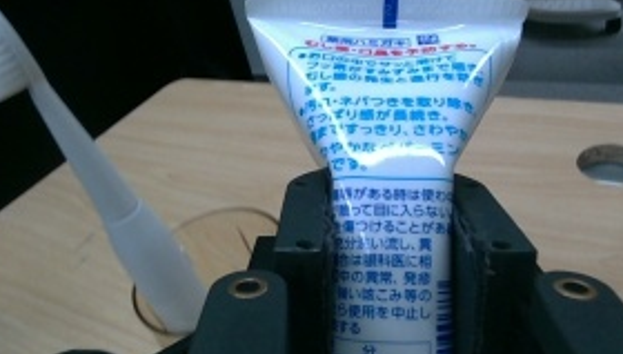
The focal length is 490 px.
true distance the white printed toothpaste tube seen at 390,190 to the surface at 343,252 (cm) = 1.4
depth at the surface at 343,252 (cm) = 8.9
range to the white printed toothpaste tube seen at 390,190 (cm) = 8.9
further back: the surface at 337,150 or the surface at 107,310 = surface at 107,310
the surface at 470,350 camera range (cm) = 7.8
camera-to-surface at 483,339 distance (cm) = 7.6
